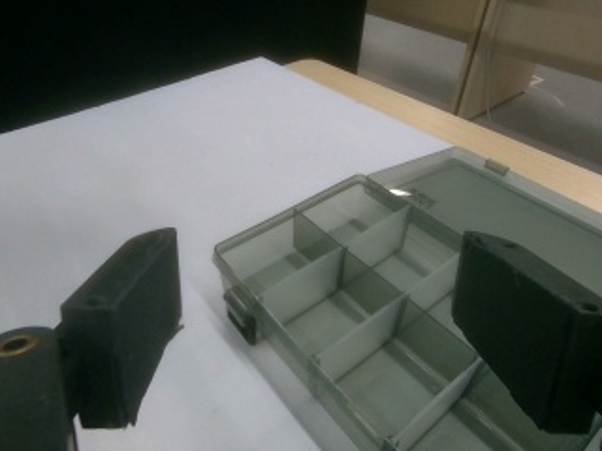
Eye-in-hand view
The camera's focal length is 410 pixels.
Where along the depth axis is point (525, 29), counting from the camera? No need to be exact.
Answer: 1395 mm
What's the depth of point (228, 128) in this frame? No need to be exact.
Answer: 441 mm
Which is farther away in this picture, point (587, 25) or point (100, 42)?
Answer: Point (587, 25)
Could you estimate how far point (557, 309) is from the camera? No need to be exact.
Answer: 67 mm
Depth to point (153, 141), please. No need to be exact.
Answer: 420 mm
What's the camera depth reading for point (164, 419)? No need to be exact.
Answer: 210 mm
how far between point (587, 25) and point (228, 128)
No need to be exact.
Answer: 1339 mm
